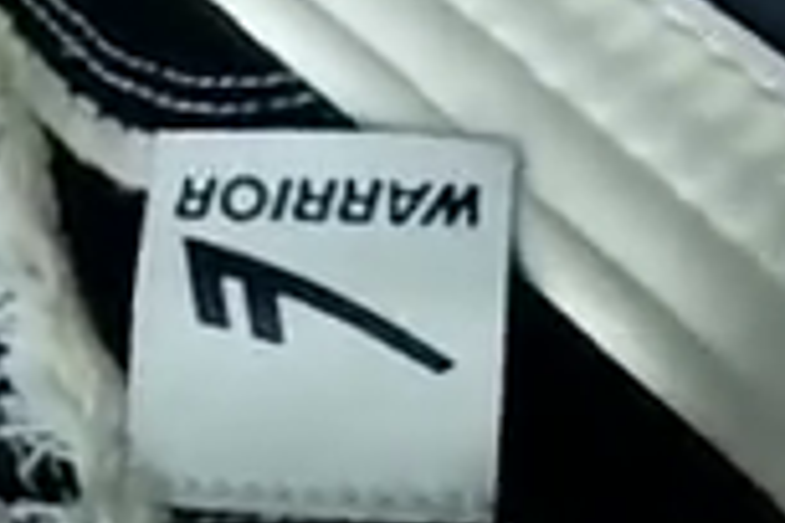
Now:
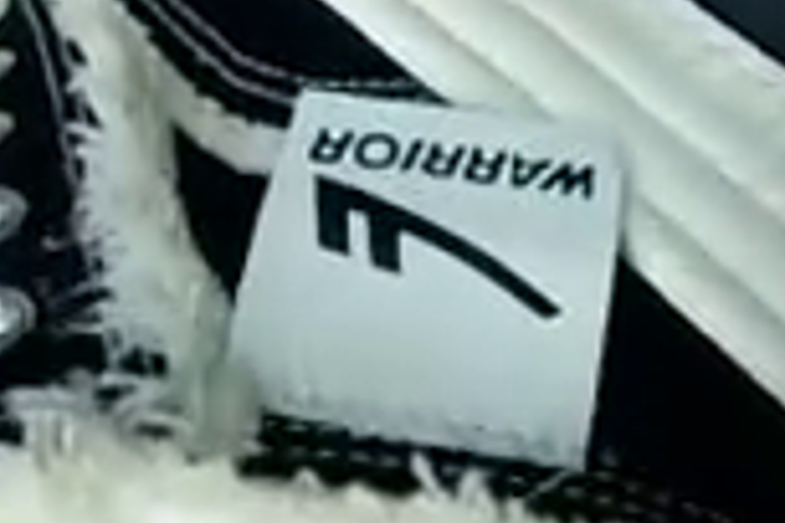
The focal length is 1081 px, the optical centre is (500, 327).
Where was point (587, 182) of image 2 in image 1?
[472, 204]
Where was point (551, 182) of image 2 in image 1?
[433, 211]
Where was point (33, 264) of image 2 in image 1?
out of view
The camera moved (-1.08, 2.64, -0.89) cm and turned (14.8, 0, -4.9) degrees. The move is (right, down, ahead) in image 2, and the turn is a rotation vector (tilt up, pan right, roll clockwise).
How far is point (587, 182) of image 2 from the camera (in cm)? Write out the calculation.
Match in image 1: (472, 204)
Lens distortion: small
Corrected for the turn = (472, 204) rotated by (-14.8, 0, 4.9) degrees = (471, 483)
Disparity in y = 483 − 182 = 301 px
Pixels from centre = 483 − 327 = 156 px
Depth = (focal length × move down − pixels from centre × move ahead) / disparity = (1081 × 2.64 − 156 × (-0.89)) / 301 = (2853.84 − (-138.84)) / 301 = 2992.68 / 301 = 9.9 cm
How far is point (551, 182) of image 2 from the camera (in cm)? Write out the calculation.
Match in image 1: (433, 211)
Lens distortion: small
Corrected for the turn = (433, 211) rotated by (-14.8, 0, 4.9) degrees = (431, 486)
Disparity in y = 486 − 182 = 304 px
Pixels from centre = 486 − 327 = 159 px
Depth = (focal length × move down − pixels from centre × move ahead) / disparity = (1081 × 2.64 − 159 × (-0.89)) / 304 = (2853.84 − (-141.51)) / 304 = 2995.35 / 304 = 9.9 cm
